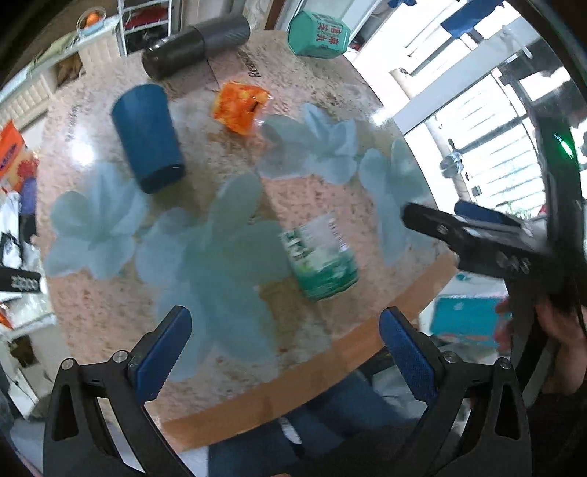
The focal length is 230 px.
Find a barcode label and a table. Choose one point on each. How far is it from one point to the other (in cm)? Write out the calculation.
Barcode label: pixel (335, 233), depth ≈ 21.2 cm
Table: pixel (239, 389), depth ≈ 21.3 cm
Gap in the image plane ≈ 20.2 cm
Depth gap = 21.3 - 21.2 = 0.1 cm
Total distance = sqrt(gap in the image plane^2 + depth gap^2) = sqrt(20.2^2 + 0.1^2) = 20.2 cm
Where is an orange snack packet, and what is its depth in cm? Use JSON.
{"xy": [240, 106], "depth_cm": 21.0}
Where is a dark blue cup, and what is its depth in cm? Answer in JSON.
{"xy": [148, 137], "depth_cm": 17.2}
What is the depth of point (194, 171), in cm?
23.9
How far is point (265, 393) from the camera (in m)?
0.221
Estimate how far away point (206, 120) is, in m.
0.253
